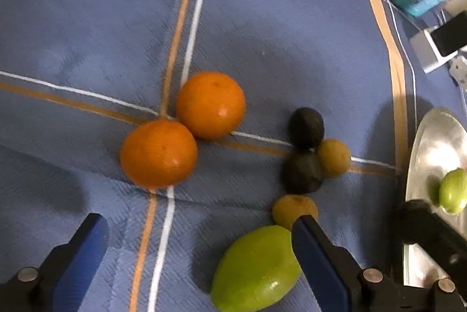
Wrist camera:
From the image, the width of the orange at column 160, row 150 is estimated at 36mm.
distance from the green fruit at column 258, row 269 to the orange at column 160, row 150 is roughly 71mm
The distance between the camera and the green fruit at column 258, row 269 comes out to 120mm.
